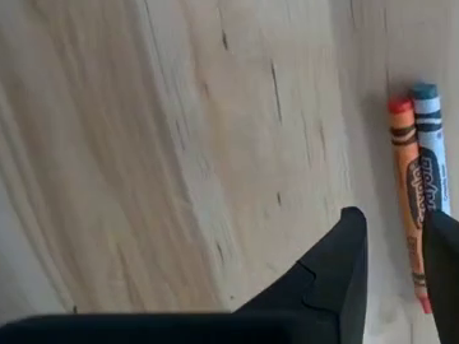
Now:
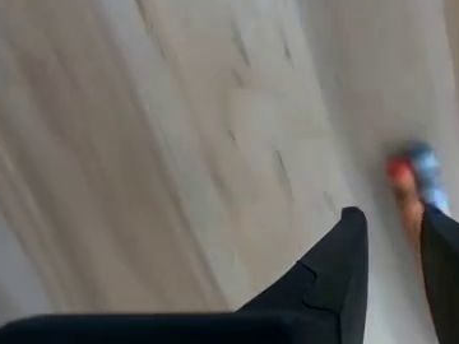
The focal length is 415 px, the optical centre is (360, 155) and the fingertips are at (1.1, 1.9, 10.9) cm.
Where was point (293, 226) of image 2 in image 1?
[280, 152]
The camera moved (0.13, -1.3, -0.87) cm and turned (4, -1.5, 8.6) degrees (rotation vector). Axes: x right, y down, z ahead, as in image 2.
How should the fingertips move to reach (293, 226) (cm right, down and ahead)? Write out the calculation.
In image 1: (280, 152)
Lens distortion: small
Without the rotation = (280, 152) rotated by (-4, 1.5, -8.6) degrees = (294, 192)
Shift in y = 192 − 226 = -34 px
Pixels from centre = 192 − 155 = 37 px
Depth = (focal length × move down − pixels from centre × move ahead) / shift = (415 × (-1.3) − 37 × (-0.87)) / (-34) = (-539.5 − (-32.19)) / (-34) = -507.31 / (-34) = 14.9 cm
Right of the camera = (x − centre x) × depth / focal length = (293 − 360) × 14.9 / 415 = -2.4 cm
Down from the camera = (y − centre y) × depth / focal length = (226 − 155) × 14.9 / 415 = 2.5 cm
From the fingertips = (right, down, depth) − fingertips = (-2.4, 2.5, 14.9) − (1.1, 1.9, 10.9) = (-3.5, 0.6, 4.0) cm
Is that point where the fingertips would close? no
